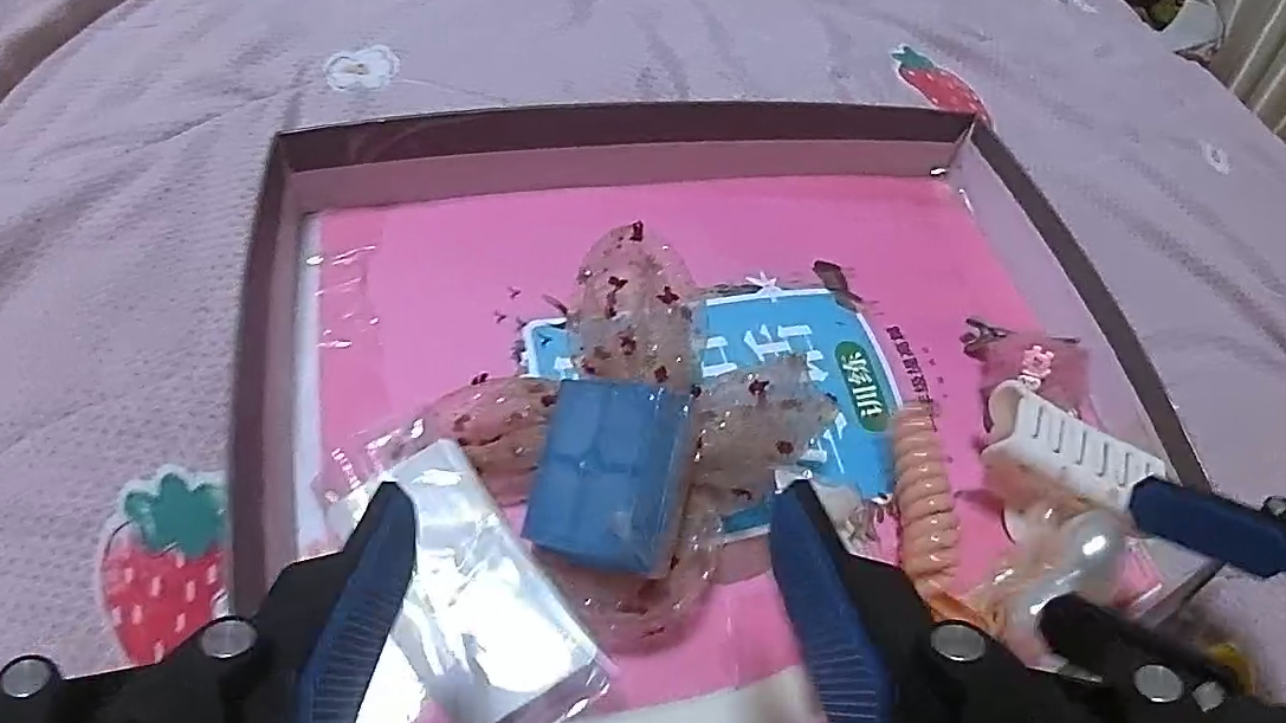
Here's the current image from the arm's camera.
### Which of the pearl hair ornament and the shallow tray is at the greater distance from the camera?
The shallow tray

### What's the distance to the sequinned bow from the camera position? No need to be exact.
20 centimetres

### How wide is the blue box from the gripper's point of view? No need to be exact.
3 centimetres

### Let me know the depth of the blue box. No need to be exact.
16 centimetres

